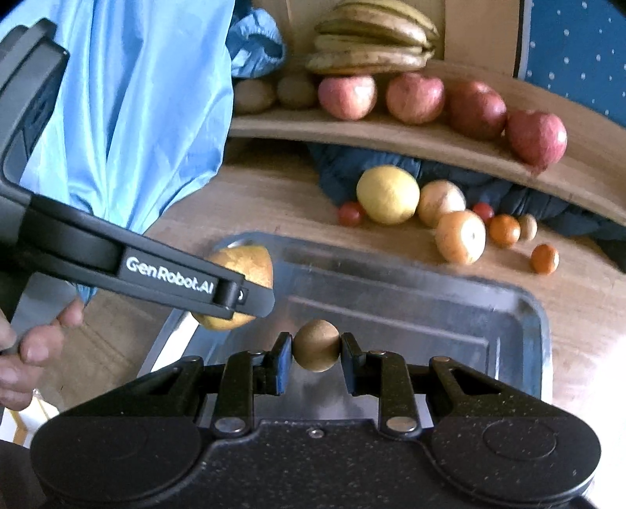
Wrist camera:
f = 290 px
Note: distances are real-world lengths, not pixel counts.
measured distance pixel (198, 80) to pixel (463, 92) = 29.2 cm
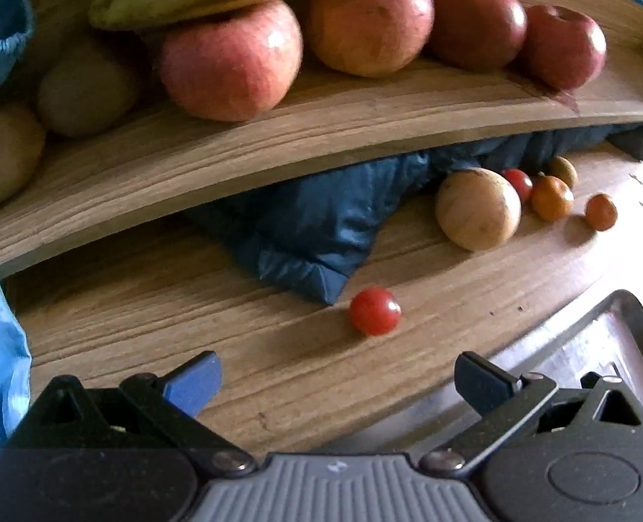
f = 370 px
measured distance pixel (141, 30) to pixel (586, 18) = 25.7 cm
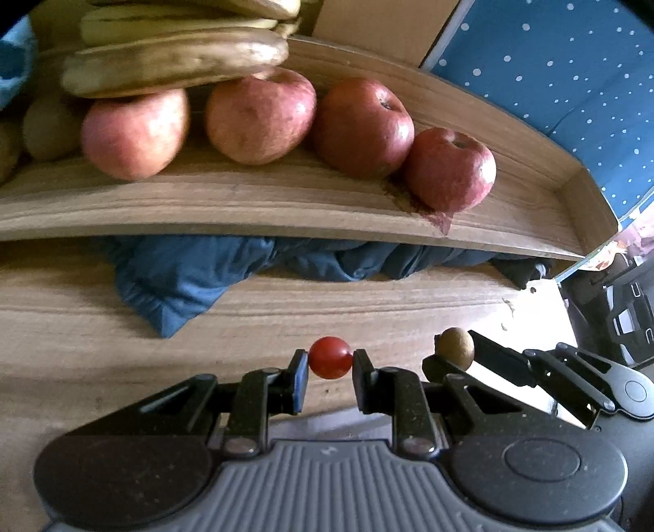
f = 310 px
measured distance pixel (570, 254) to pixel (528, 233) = 9.2 cm
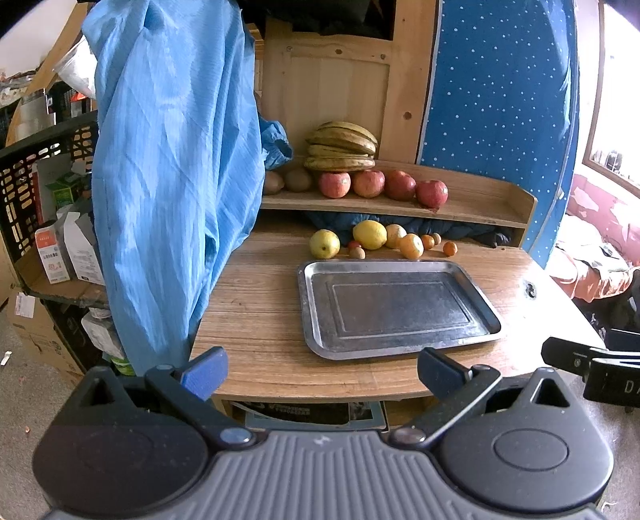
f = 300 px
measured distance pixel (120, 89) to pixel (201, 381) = 30.8 cm
